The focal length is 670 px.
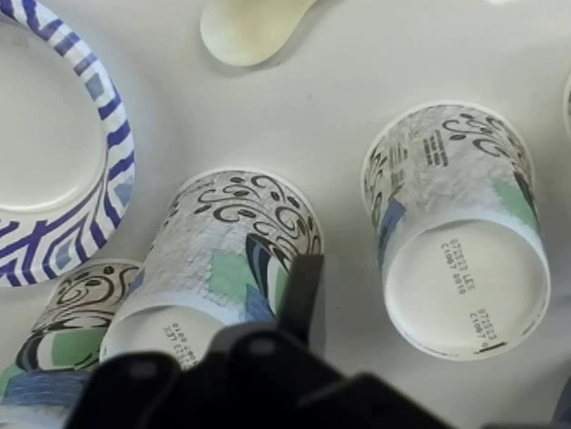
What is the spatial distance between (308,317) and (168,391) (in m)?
0.032

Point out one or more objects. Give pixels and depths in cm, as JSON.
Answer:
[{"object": "patterned paper bowl", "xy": [96, 96], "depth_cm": 31.4}]

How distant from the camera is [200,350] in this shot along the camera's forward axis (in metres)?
0.273

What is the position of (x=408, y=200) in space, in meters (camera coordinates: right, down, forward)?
(0.047, -0.005, 0.252)

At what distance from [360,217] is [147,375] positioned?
9.98 inches

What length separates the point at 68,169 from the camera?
0.367 m

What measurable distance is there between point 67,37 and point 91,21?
1.42 inches

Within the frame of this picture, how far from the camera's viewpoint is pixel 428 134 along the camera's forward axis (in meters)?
0.292

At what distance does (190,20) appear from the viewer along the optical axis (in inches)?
12.87

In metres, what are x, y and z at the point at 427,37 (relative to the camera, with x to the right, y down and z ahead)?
(0.067, -0.084, 0.311)

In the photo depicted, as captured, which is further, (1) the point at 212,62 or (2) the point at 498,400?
(2) the point at 498,400

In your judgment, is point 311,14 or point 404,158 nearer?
point 404,158

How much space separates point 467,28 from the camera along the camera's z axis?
1.003 ft

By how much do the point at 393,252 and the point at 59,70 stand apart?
0.202 meters

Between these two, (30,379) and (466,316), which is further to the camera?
(30,379)

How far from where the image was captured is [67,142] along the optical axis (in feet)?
1.187

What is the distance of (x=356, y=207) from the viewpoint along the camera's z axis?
0.353 m

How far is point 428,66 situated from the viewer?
1.038ft
